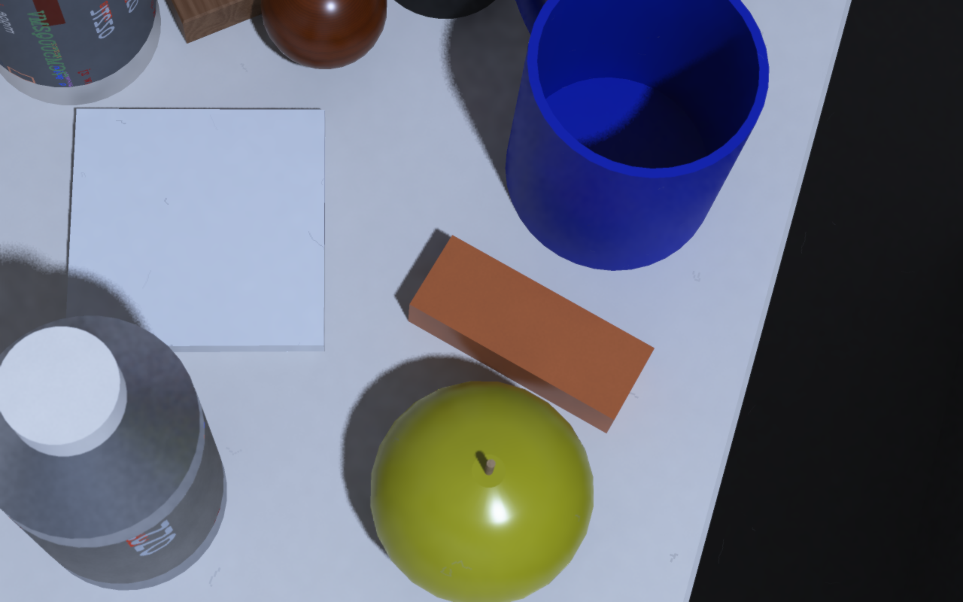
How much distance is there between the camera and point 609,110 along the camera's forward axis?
1.975ft

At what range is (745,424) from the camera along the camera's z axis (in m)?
1.42

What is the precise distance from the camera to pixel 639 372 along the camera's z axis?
21.99 inches

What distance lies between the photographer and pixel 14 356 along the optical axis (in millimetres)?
426

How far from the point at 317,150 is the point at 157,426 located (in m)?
0.16

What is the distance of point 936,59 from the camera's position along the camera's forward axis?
1529 mm

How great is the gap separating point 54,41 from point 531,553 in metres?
0.22

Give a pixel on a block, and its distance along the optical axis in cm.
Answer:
(529, 333), 56.0 cm

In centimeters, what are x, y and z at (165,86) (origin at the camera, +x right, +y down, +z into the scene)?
(-10.9, -7.4, 59.8)

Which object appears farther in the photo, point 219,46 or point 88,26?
point 219,46

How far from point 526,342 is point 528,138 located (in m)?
0.07

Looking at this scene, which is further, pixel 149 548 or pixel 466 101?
pixel 466 101

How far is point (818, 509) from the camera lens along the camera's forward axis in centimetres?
140.0

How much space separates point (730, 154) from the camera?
0.51 m

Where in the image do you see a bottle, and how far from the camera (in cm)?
[107,452], 44.0 cm

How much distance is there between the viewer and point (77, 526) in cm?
45.2

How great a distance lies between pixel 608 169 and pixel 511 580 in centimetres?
12.4

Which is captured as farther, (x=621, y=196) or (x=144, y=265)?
(x=144, y=265)

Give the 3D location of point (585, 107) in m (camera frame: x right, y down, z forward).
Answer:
(0.036, -0.067, 0.602)
